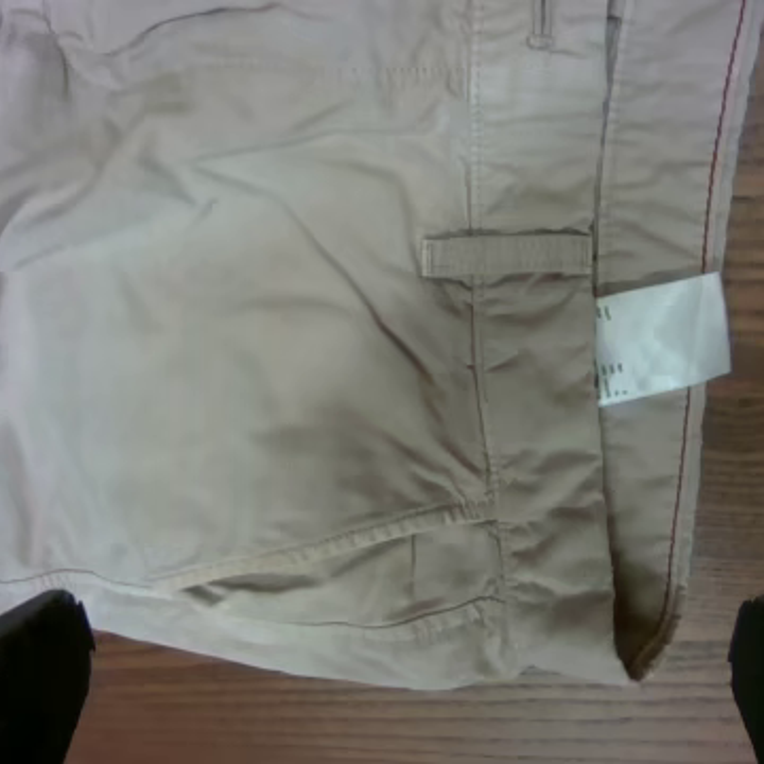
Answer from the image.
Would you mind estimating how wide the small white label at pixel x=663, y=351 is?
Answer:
43 millimetres.
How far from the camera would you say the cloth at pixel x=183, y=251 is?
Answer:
264 millimetres.
